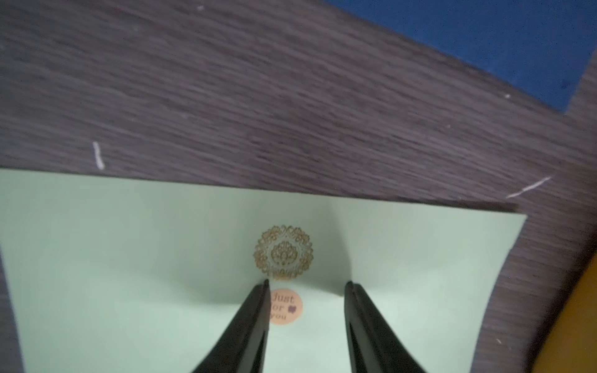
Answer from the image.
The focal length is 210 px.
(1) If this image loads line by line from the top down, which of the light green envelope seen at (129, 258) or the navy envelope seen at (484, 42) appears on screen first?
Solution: the navy envelope
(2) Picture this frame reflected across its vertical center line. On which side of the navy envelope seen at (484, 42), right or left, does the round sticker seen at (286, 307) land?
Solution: right
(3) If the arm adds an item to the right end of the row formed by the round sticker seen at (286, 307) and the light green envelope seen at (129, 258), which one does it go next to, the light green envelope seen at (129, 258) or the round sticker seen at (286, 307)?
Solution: the round sticker
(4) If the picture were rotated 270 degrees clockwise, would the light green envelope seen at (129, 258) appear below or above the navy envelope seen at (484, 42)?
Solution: below
